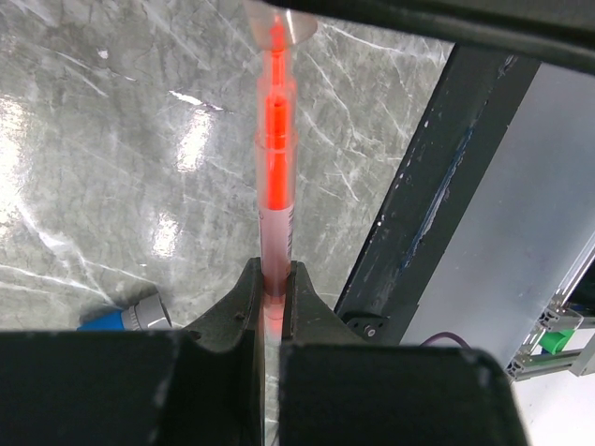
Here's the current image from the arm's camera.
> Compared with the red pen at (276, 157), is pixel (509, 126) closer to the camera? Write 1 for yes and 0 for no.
0
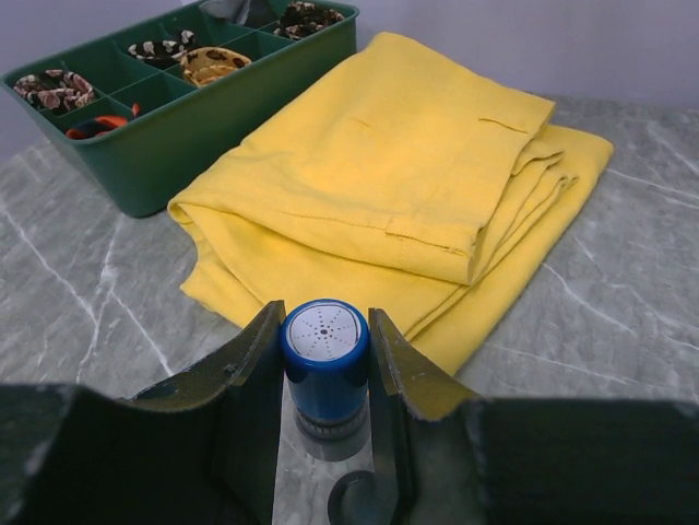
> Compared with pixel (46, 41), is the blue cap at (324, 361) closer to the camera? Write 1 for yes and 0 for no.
1
